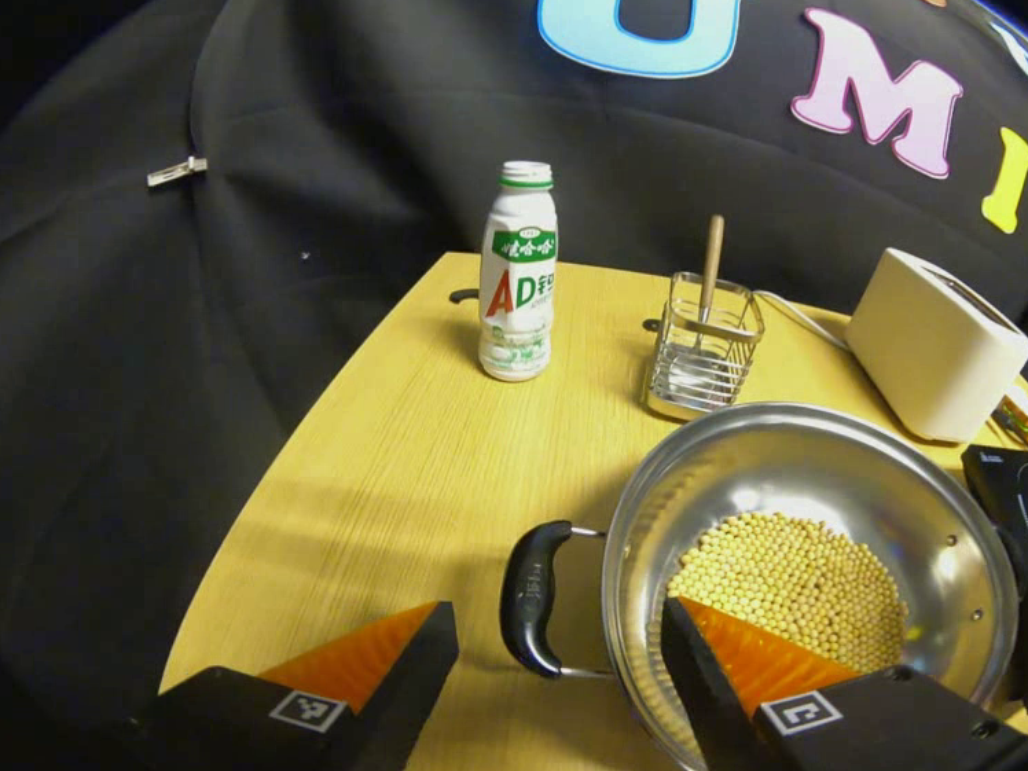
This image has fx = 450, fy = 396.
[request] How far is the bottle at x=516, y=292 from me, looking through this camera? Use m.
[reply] About 0.33 metres.
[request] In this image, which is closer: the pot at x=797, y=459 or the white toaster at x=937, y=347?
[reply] The pot.
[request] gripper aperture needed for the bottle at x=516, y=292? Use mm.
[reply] About 56 millimetres.
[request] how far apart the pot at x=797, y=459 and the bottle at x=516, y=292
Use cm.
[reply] About 25 centimetres.
